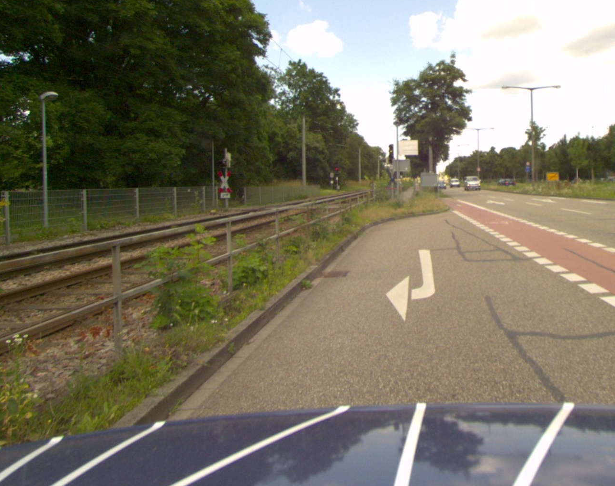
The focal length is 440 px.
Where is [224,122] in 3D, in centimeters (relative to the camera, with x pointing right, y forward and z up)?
(-477, 2878, 756)

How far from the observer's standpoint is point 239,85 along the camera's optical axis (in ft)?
83.4

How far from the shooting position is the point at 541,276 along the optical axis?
6656mm

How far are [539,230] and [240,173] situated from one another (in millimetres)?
23163

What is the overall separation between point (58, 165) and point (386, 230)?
19.6 metres

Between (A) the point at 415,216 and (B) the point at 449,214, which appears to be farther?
(B) the point at 449,214

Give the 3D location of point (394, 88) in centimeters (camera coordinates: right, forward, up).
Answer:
(823, 3905, 1444)

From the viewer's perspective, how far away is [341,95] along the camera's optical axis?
65.0m

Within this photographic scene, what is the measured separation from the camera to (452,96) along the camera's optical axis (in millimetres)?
36450

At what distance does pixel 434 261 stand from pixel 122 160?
17.5 m

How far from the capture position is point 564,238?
10028mm

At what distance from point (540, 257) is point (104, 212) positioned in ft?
67.2

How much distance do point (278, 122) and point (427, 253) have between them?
164ft

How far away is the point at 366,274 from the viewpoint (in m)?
8.09

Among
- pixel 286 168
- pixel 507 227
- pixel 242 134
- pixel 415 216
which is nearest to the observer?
pixel 507 227

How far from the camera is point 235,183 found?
32.4 metres

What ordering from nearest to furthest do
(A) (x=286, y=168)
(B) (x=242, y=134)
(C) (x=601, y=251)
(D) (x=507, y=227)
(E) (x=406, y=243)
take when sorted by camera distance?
(C) (x=601, y=251) < (E) (x=406, y=243) < (D) (x=507, y=227) < (B) (x=242, y=134) < (A) (x=286, y=168)

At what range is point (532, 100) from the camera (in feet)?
117

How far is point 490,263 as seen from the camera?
8.02 m

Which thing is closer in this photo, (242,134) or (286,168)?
(242,134)

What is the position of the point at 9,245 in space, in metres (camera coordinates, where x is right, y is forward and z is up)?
(-7.19, 13.61, 0.07)

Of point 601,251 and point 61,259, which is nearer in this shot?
point 601,251

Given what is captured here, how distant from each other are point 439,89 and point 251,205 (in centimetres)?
1994
